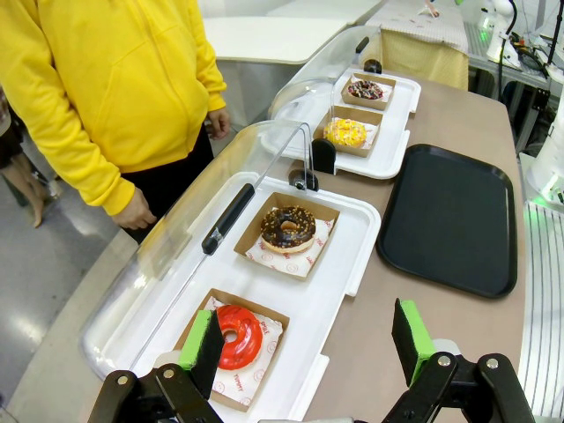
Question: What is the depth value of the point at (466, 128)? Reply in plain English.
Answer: Maybe 719 mm.

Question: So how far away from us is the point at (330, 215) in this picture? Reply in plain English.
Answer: It's about 549 mm away.

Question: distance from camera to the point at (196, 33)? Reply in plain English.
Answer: Roughly 575 mm from the viewpoint.

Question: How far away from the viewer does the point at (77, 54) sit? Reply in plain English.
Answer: I'd estimate 369 mm.

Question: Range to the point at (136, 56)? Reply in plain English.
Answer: It's 441 mm away.

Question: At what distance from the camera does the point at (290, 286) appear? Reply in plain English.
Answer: About 486 mm from the camera.

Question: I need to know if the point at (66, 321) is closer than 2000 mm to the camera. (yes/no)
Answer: Yes

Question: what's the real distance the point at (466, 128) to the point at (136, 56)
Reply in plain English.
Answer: Roughly 777 mm.

